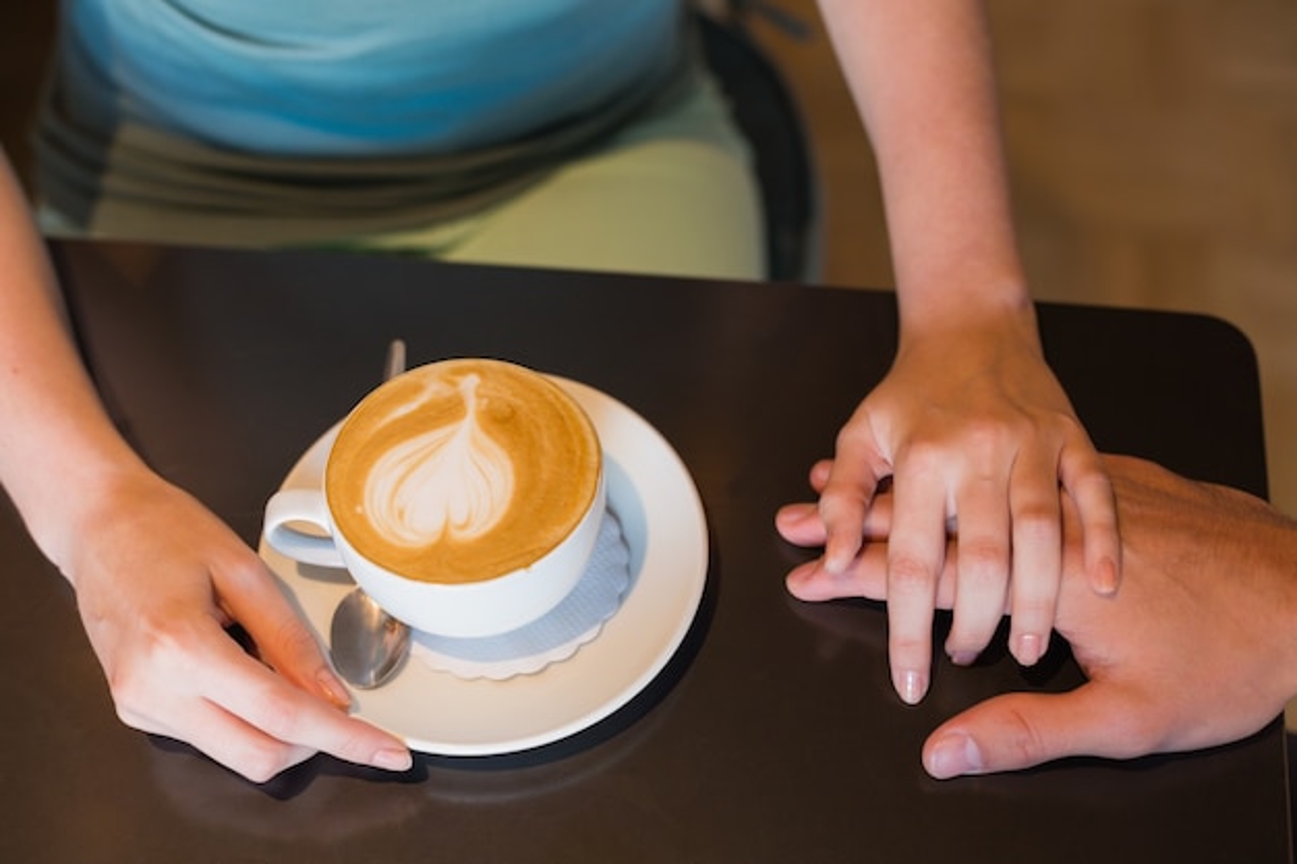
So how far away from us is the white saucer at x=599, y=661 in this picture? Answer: 69.5 cm
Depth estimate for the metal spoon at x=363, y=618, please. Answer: 70.6 cm
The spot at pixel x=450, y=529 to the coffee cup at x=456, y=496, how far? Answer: 1.3 cm
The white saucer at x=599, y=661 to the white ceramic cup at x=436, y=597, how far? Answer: 6.7 cm
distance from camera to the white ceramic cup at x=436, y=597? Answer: 66.1 cm
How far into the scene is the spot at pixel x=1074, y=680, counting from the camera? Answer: 70.4 cm
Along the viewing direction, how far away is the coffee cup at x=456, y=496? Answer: 68.0 cm
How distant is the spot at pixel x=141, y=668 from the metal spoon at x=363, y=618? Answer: 7.7 cm
